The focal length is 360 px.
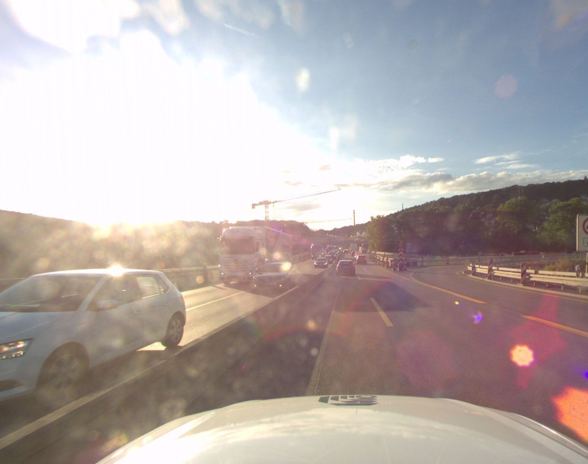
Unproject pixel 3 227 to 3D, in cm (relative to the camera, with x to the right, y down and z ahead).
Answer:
(-1671, -12, 2357)

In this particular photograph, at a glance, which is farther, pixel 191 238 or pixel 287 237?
pixel 191 238

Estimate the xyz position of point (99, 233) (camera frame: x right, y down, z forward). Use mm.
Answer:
(-16416, 209, 33481)

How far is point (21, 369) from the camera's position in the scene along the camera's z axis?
4565 millimetres

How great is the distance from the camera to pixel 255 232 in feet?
82.1

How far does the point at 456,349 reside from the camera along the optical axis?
557 centimetres

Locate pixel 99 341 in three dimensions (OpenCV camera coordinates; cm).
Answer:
(-250, 143, 496)

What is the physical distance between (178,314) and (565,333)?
25.2 ft

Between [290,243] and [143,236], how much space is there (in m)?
15.7

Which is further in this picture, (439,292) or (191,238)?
(191,238)

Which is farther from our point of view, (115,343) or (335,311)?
(335,311)

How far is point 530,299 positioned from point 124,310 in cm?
1343

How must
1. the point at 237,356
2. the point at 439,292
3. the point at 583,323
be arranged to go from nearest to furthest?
the point at 237,356
the point at 583,323
the point at 439,292

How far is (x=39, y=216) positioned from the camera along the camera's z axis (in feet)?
94.7

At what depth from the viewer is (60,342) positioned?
470 cm

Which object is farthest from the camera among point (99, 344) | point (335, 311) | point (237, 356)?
point (335, 311)

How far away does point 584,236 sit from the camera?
44.5 ft

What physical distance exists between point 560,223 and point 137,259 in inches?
1214

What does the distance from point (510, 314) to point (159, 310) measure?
28.2ft

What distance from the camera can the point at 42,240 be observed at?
81.7 feet

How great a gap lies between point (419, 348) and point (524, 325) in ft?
11.5

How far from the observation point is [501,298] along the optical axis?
41.8 ft

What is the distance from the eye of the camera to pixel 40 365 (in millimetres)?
4615
